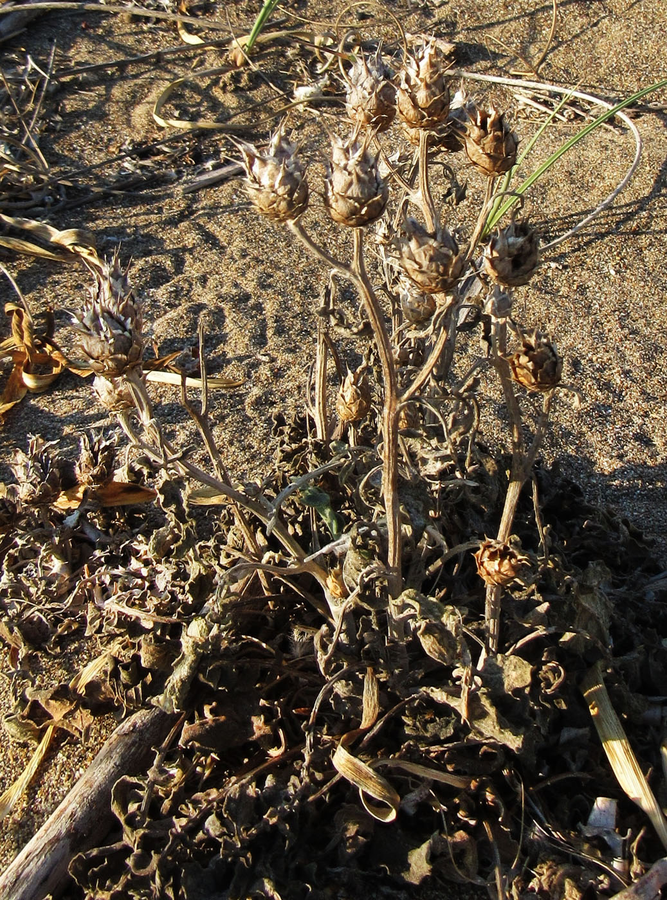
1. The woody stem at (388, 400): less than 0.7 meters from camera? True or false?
True.
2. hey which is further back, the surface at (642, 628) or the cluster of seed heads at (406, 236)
surface at (642, 628)
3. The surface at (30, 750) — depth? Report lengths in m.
0.435
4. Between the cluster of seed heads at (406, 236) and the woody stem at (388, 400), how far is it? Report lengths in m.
0.041
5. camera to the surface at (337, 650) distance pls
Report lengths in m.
0.396
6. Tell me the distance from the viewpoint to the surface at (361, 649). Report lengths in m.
0.398
